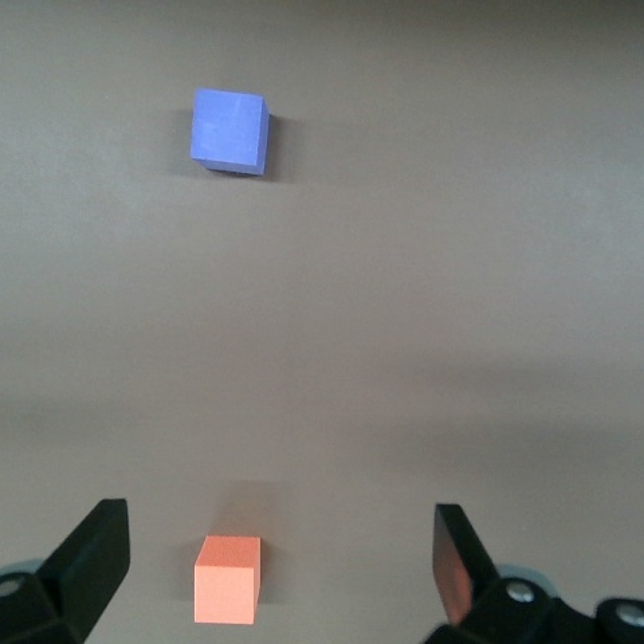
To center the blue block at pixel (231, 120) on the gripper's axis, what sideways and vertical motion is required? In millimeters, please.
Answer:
left 65 mm; up 205 mm
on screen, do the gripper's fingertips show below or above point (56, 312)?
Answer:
below
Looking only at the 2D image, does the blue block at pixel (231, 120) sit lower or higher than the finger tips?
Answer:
higher
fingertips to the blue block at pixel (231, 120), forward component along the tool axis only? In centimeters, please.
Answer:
32.1 cm
